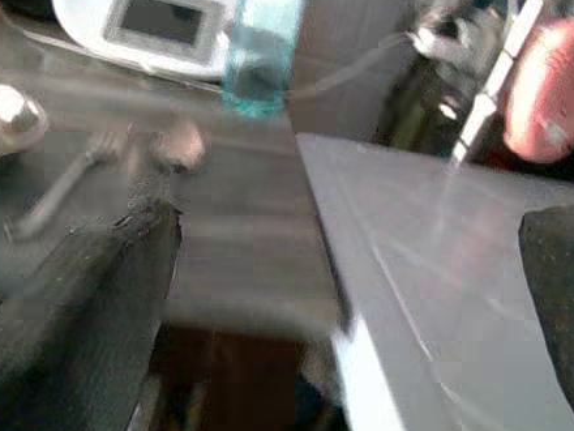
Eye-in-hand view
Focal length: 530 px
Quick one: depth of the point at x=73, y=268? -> about 7.1 centimetres
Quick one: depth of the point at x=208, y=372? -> about 33.4 centimetres
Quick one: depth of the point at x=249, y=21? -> about 54.6 centimetres
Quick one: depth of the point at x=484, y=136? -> about 62.1 centimetres
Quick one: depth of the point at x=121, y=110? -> about 50.4 centimetres
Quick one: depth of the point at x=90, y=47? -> about 60.1 centimetres
